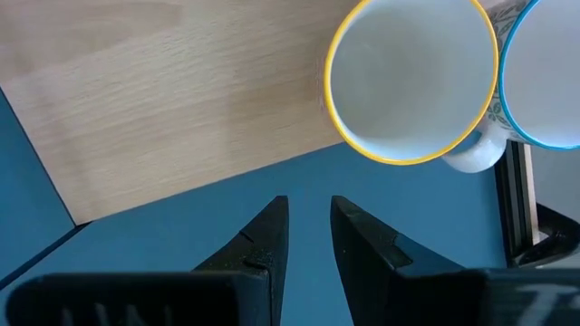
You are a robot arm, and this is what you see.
Operator: What is the separation between the fingertips and the white yellow-rimmed mug at x=436, y=80? Measure in mm. Return JSON.
Robot: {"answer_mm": 109}
Operator: What move in the plane at right angles to the fingers makes the tool tip face the white blue-rimmed mug at x=532, y=116 head-on? Measure in mm. Return JSON. Use signs: + is right and up.
Robot: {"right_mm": 122, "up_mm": 23}
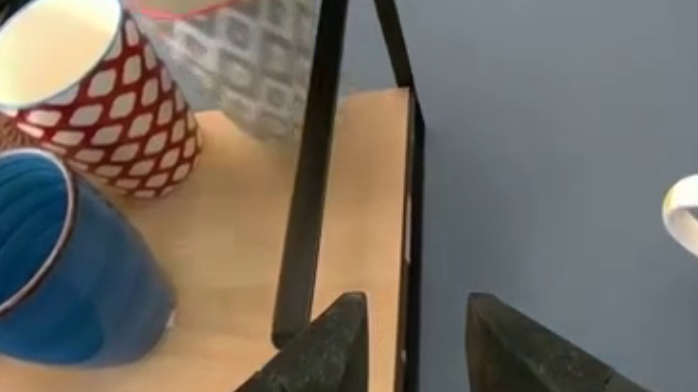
Operator: What is the separation between the fingertips and the red-and-white patterned mug at x=73, y=73? Measure in mm. Return JSON.
Robot: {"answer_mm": 247}
Operator: What move in the plane at right angles to the fingers makes the tool tip face the grey-patterned white mug at x=255, y=29 head-on? Measure in mm. Return JSON. Positive means right and up.
Robot: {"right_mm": -59, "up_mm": 37}
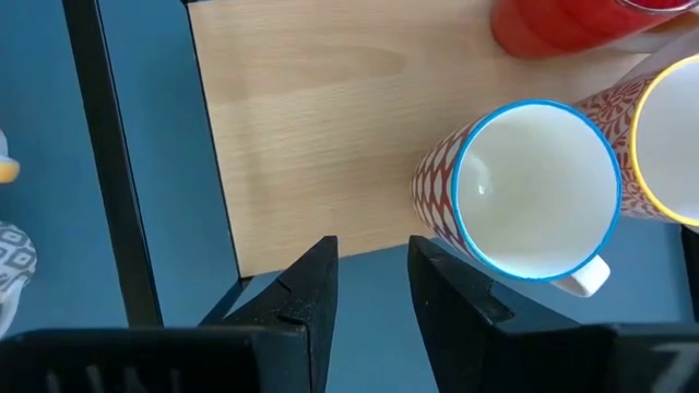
Operator: What is the separation between the fingertips and the white blue-rimmed mug at x=557, y=174? Measure in mm. Return JSON.
Robot: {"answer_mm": 119}
Operator: What move in the plane at right angles to the fingers makes the tool tip face the yellow-rimmed mug at x=644, y=112 head-on? Measure in mm. Return JSON. Use signs: + is right and up.
Robot: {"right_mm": 134, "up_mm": 33}
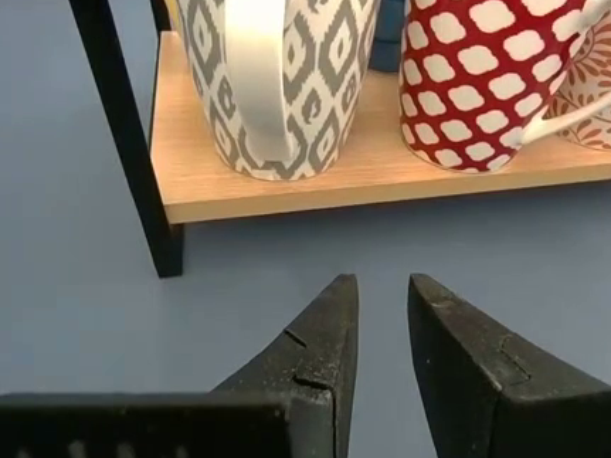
Operator: What is the separation between the fingertips and the grey-patterned white mug at x=277, y=21? Measure in mm. Return JSON.
Robot: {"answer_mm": 95}
